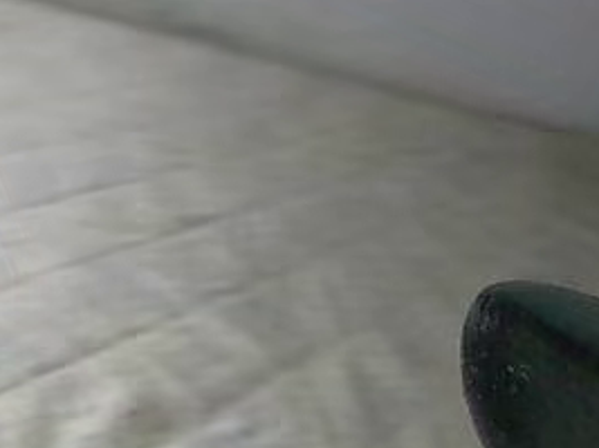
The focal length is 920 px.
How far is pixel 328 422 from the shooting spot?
2.349 feet

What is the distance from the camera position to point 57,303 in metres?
0.72

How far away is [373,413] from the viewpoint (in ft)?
2.44

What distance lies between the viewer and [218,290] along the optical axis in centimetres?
81.7

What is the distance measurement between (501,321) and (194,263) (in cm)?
75.3

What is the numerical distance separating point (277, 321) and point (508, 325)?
715 mm

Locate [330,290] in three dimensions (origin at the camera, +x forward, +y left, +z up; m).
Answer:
(0.887, -0.028, -0.063)

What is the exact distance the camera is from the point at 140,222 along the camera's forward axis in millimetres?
868

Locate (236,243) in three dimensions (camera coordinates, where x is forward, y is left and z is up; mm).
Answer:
(899, 63, -19)

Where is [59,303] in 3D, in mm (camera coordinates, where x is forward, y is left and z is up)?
(718, 194, -64)

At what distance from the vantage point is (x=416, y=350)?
85.1cm

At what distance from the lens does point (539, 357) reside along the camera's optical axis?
92 millimetres

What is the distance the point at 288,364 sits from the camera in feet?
2.50

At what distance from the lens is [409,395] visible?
0.79m

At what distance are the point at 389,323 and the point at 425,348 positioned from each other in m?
0.04
